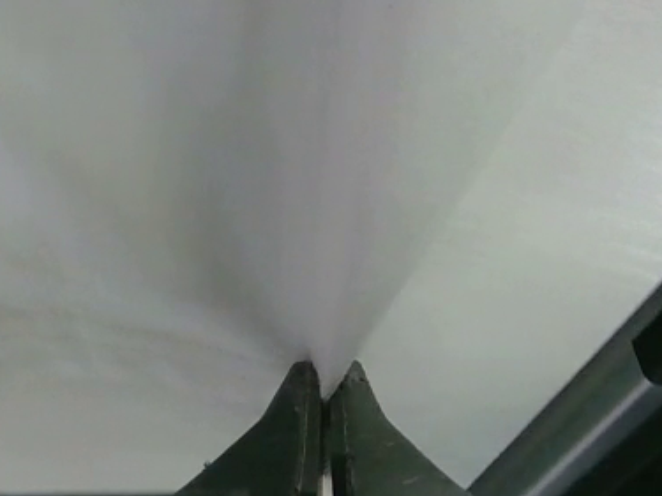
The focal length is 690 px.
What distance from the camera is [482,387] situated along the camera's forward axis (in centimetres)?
17.4

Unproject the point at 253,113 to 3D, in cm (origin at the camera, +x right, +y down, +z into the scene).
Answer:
(-1.3, -2.3, 11.8)

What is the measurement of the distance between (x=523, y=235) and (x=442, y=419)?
67 mm

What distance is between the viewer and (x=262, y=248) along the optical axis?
0.457ft

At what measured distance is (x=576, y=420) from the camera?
0.184m

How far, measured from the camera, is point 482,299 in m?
0.152

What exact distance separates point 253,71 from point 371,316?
6.4cm

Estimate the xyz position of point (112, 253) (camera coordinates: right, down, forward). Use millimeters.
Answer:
(-44, 1, 139)

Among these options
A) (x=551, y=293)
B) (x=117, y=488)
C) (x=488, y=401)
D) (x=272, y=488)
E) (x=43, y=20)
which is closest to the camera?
(x=272, y=488)

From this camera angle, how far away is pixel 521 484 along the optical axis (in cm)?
20.3

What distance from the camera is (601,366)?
0.170m

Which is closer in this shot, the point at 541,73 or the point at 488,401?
the point at 541,73

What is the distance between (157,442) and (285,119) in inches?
4.47

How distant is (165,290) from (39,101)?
0.156ft

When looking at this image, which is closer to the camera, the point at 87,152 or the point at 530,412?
the point at 87,152

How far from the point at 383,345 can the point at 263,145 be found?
0.062 m

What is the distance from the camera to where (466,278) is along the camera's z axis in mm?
147

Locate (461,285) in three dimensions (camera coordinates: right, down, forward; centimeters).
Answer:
(2.8, 0.8, 14.8)

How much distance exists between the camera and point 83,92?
0.377ft

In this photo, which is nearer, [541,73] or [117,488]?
[541,73]

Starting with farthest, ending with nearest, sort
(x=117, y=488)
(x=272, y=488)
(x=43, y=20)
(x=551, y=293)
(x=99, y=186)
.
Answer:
(x=117, y=488) > (x=551, y=293) > (x=99, y=186) > (x=43, y=20) > (x=272, y=488)

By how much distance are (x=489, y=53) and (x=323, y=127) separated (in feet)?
0.098

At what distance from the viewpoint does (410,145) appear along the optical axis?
124 millimetres
